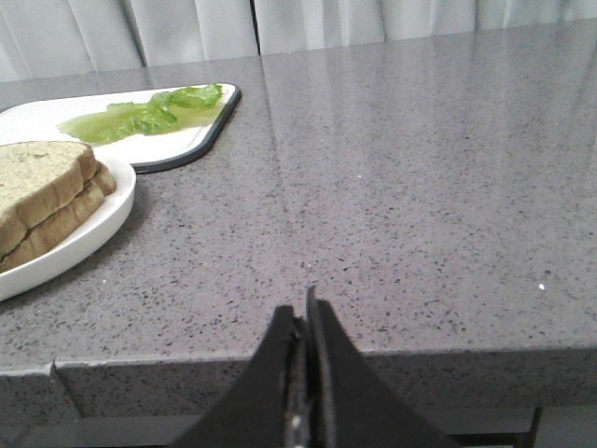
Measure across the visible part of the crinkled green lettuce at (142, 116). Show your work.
True size ≈ 14.6 cm
Edge pixels: (65, 133), (217, 101)
Size in pixels = √((217 − 65)² + (133 − 101)²) = 155 px
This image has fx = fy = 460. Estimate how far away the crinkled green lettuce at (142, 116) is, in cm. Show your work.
Distance from the camera = focal length × true size / size in pixels = 460 × 14.6 / 155 = 43.3 cm
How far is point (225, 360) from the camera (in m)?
0.201
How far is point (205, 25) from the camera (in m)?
0.742
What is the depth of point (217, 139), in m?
0.442
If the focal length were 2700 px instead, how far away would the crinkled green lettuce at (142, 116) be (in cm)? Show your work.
Distance from the camera = focal length × true size / size in pixels = 2700 × 14.6 / 155 = 254.3 cm
